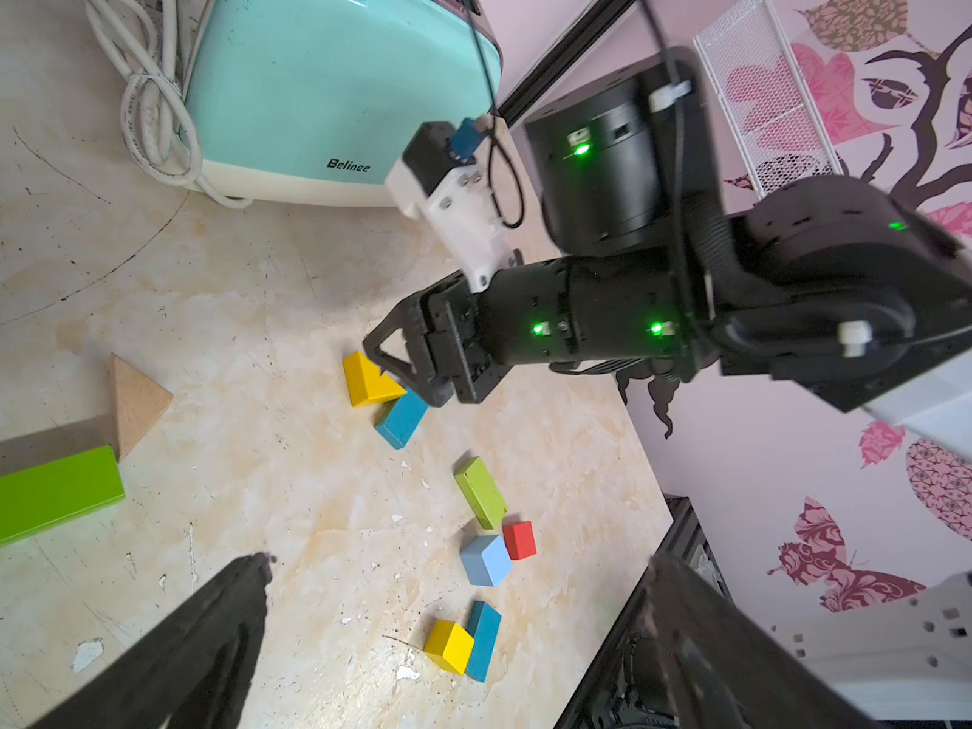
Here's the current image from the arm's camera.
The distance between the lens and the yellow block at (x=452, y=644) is 319 mm.
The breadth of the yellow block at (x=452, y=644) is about 35 mm.
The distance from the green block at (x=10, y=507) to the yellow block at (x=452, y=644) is 286 mm.
